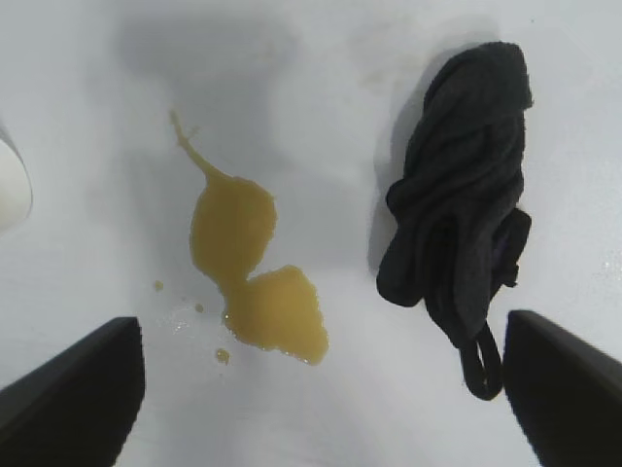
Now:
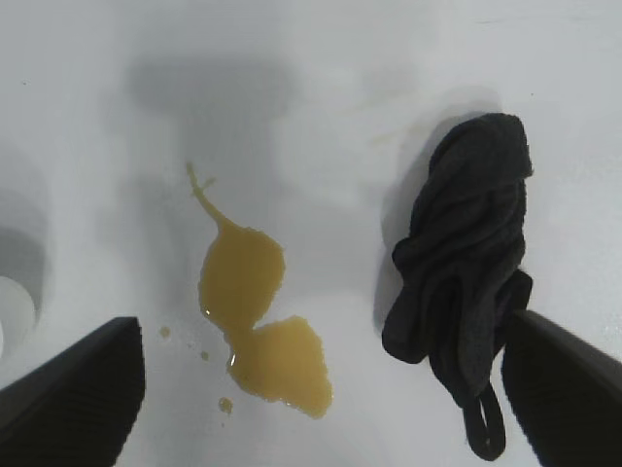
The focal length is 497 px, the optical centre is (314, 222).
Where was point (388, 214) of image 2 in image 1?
[381, 157]
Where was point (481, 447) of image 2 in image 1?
[478, 386]
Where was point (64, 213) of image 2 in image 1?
[47, 168]
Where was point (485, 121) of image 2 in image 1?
[482, 50]
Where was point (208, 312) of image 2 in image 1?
[200, 265]
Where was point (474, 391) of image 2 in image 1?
[471, 331]
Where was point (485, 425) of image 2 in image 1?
[482, 366]
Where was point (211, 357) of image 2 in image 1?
[206, 309]
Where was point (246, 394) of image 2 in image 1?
[242, 344]
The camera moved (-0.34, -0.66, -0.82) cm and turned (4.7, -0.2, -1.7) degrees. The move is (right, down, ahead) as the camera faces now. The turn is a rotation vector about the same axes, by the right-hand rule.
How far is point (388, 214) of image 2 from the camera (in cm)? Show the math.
Same point in image 1: (381, 157)
Lens distortion: small
With the camera's turn undone = (381, 157) rotated by (-4.7, 0.2, 1.7) degrees = (384, 200)
Disparity in y = 200 − 214 = -14 px
Pixels from centre = 200 − 222 = -22 px
Depth = (focal length × move down − pixels from centre × move ahead) ÷ disparity = (497 × (-0.66) − (-22) × (-0.82)) ÷ (-14) = (-328.02 − 18.04) ÷ (-14) = -346.06 ÷ (-14) = 24.7 cm
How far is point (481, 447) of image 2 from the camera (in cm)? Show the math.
Same point in image 1: (478, 386)
Lens distortion: small
With the camera's turn undone = (478, 386) rotated by (-4.7, 0.2, 1.7) degrees = (479, 438)
Disparity in y = 438 − 447 = -9 px, too small to triangulate
Depth by eye ≈ 23.7 cm
